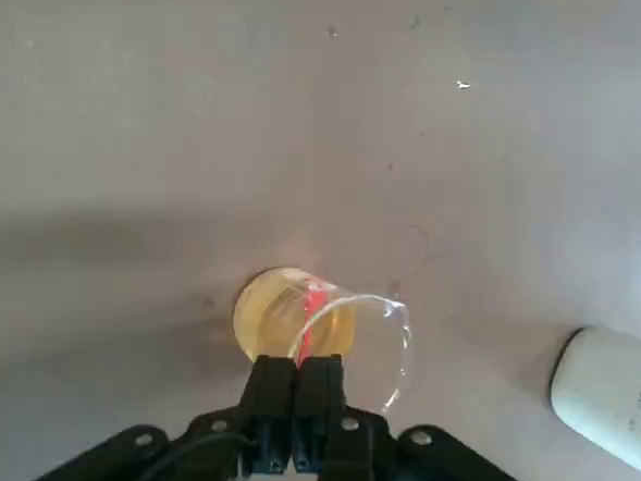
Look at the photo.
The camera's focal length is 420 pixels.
Between the spot at pixel [551, 12] and the spot at pixel [566, 379], what's closest to the camera? Answer: spot at pixel [551, 12]
Depth comparison between the spot at pixel [367, 45] and the spot at pixel [149, 122]: which is farther? Answer: spot at pixel [367, 45]
Tell me if the spot at pixel [563, 93] is beyond 700 mm from the camera. Answer yes or no. Answer: No
What's the camera depth reading for the spot at pixel [339, 342]? (in mm) Just the number. Answer: 278
What's the straight distance from the spot at pixel [563, 93] over to the spot at pixel [339, 342]? (in mm) Just the number. Answer: 324
How far is the spot at pixel [274, 230] from where the picture was taken? (in mm) Just the number. Answer: 285
Report the point-to-point distance between the spot at pixel [149, 122] and the spot at pixel [274, 230]. (in mm) Just the number. Answer: 100
